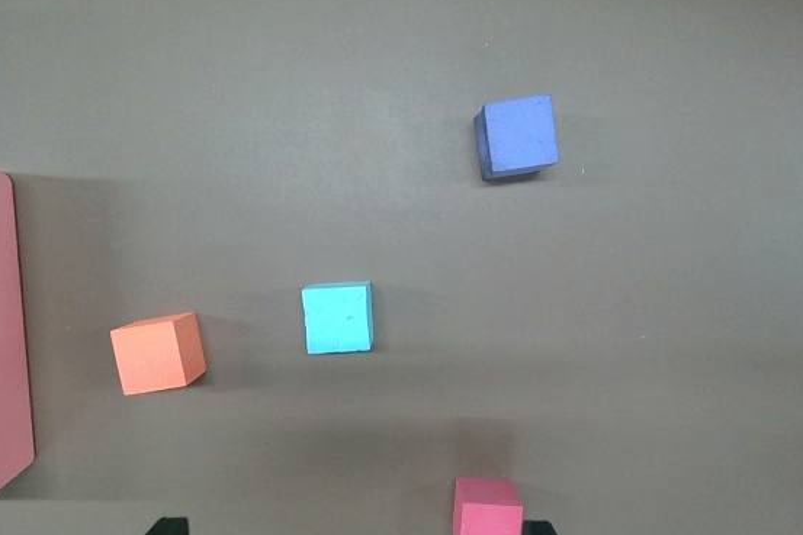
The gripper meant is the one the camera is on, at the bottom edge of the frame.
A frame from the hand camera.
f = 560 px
What left-right and up-down translation of the end effector aligns it with the blue block seen at (516, 129), leaving depth alone? Give it in millimetres.
Answer:
Right: 116 millimeters and up: 200 millimeters.
Hey, is the orange cube seen at (159, 351) within 200 millimeters of your fingertips right now?
Answer:
No.
